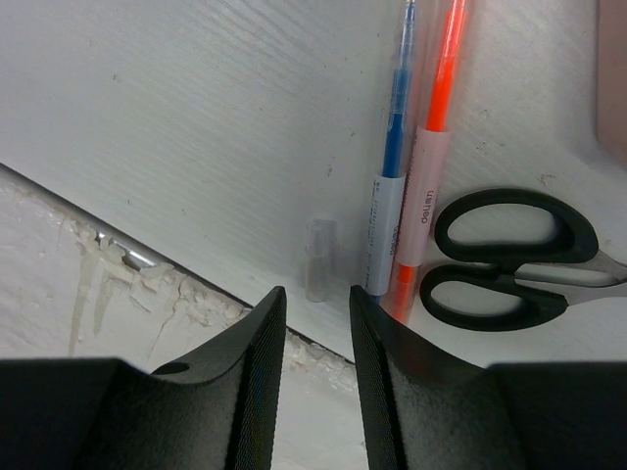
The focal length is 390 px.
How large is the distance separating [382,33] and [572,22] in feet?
0.154

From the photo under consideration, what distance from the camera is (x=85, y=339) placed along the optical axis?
0.666 feet

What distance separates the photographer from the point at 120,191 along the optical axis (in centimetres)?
15.1

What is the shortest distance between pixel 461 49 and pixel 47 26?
0.417 ft

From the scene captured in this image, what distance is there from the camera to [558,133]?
0.110 metres

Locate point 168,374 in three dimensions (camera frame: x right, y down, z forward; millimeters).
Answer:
(-28, 24, 70)

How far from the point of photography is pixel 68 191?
0.156m

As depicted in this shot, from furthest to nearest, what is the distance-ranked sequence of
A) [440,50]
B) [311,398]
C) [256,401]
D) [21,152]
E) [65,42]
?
[311,398]
[21,152]
[65,42]
[440,50]
[256,401]

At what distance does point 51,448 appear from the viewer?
0.030 meters

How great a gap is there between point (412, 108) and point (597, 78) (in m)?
0.048

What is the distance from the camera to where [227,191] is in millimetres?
142

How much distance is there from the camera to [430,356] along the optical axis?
0.081 meters

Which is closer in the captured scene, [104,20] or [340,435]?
[104,20]

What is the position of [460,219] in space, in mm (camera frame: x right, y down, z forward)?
(47, -7, 129)

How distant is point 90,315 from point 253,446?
0.152 metres

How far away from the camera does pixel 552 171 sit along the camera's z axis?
0.116 metres

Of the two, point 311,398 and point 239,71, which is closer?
point 239,71
